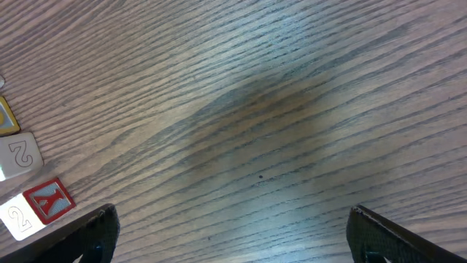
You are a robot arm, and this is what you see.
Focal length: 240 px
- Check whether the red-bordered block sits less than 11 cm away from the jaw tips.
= no
